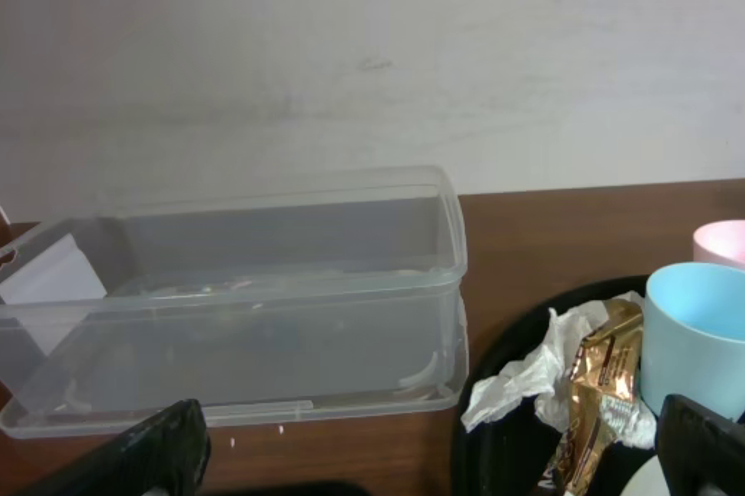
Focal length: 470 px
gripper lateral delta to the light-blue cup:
right by 184 millimetres
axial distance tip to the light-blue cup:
179 millimetres
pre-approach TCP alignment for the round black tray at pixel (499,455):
right by 38 millimetres, then down by 154 millimetres
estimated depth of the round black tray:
275 millimetres
